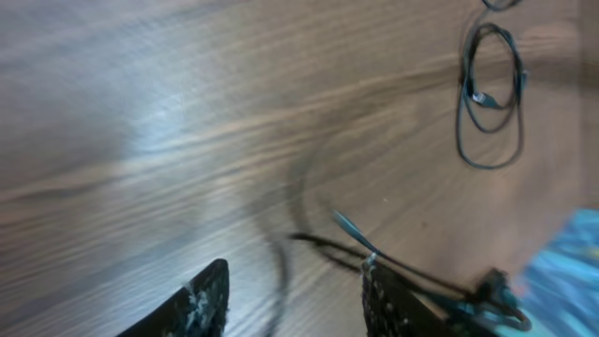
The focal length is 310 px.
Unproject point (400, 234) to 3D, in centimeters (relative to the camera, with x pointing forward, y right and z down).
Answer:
(38.2, 12.5, 8.2)

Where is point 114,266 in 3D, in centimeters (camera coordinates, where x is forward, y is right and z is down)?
(22.0, -13.6, 7.1)

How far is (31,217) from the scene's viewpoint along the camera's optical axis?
0.193 m

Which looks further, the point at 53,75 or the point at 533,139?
the point at 533,139

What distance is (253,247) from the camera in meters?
0.277

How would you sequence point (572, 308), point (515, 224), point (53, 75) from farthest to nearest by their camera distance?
point (572, 308)
point (515, 224)
point (53, 75)

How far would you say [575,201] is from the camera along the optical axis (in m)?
0.696

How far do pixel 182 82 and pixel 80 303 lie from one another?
17.4 centimetres

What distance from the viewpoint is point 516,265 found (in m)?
0.566

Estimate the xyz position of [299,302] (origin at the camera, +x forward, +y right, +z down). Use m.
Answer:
(0.310, 0.000, 0.137)

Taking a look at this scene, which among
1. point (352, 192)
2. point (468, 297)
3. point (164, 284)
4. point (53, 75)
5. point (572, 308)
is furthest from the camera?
point (572, 308)

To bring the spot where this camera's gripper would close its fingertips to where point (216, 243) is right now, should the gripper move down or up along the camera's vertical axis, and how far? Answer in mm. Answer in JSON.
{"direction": "down", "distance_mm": 30}

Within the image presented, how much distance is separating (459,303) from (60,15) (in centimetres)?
57.0

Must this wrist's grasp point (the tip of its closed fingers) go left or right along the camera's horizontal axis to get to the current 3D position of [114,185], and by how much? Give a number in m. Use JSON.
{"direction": "left", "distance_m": 0.132}

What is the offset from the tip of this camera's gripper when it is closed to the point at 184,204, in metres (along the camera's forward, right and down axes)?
(0.147, -0.091, -0.005)

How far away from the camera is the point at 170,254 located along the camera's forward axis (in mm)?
240

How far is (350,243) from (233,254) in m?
0.136

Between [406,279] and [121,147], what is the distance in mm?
361

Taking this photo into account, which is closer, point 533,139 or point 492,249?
point 492,249

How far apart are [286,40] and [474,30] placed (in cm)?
31.3

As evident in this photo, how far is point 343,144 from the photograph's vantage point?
32.2cm

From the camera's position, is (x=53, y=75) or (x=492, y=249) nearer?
(x=53, y=75)

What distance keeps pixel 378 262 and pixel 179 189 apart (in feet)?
0.816

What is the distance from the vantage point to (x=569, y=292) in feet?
2.774

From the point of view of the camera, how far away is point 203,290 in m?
0.071

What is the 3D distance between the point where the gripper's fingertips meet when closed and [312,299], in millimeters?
246

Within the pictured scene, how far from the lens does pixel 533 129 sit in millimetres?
555
